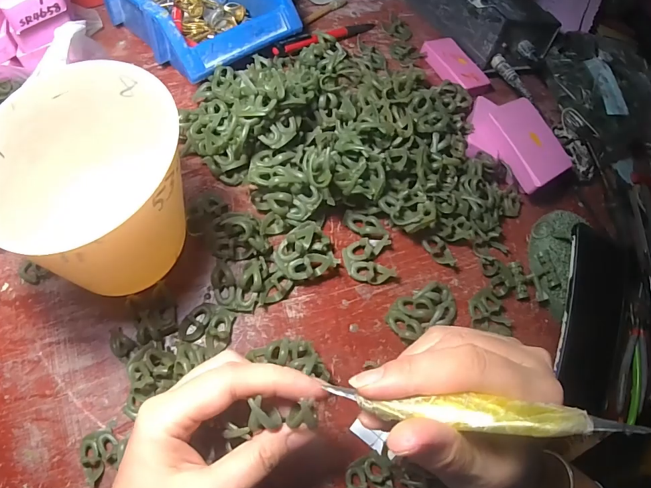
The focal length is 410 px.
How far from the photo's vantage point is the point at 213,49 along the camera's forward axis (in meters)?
0.304

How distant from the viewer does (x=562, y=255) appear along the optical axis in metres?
0.325

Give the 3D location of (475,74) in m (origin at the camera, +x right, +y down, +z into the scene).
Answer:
(0.165, -0.177, 0.388)

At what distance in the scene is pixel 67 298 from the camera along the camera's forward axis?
0.250 meters

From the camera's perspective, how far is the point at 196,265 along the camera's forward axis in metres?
0.281

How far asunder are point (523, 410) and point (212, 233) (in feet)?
0.728

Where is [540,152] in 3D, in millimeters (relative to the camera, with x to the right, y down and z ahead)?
(200, -88, 336)

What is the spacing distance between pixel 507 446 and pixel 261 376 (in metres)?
0.120

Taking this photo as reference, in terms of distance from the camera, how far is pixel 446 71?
38.4cm

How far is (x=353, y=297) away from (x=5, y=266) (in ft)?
0.873

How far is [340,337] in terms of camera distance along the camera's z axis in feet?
0.918

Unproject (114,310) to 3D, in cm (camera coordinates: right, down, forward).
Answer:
(-14.4, 4.4, 25.4)

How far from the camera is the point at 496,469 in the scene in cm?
15.3

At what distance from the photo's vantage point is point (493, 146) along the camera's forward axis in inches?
13.29

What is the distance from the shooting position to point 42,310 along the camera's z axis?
24.2 centimetres
